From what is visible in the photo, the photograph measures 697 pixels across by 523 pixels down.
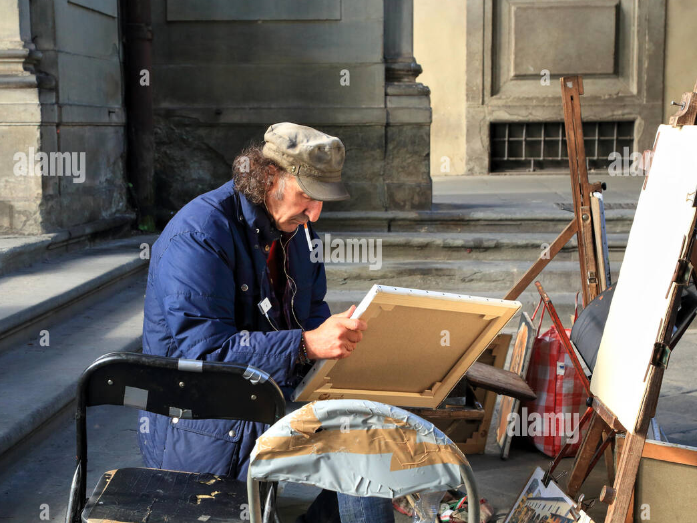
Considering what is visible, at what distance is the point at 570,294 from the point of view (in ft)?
20.1

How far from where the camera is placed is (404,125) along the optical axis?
7219mm

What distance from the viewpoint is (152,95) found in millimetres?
7223

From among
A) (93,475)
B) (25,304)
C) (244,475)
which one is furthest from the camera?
(25,304)

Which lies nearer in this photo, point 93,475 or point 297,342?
point 297,342

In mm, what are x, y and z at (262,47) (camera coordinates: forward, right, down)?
(7328, -677, -1672)

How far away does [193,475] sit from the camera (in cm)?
239

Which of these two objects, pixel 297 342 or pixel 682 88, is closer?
pixel 297 342

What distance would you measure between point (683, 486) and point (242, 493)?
122cm

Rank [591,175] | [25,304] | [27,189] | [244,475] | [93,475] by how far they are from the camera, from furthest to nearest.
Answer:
[591,175], [27,189], [25,304], [93,475], [244,475]

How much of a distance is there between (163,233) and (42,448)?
1.41 m

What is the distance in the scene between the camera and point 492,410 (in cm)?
382

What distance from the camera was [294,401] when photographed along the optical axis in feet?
8.65

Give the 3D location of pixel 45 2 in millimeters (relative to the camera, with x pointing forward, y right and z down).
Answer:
(5607, -1817, -1551)

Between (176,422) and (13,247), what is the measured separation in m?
3.04

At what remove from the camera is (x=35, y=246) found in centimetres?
535

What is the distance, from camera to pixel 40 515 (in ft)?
9.87

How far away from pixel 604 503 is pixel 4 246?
350 cm

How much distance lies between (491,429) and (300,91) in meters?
3.93

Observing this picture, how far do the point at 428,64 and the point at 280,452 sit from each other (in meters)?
11.9

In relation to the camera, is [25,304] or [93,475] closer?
[93,475]

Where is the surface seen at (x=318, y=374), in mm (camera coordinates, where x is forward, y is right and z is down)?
(2536, -83, 308)

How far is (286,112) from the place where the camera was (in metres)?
7.36
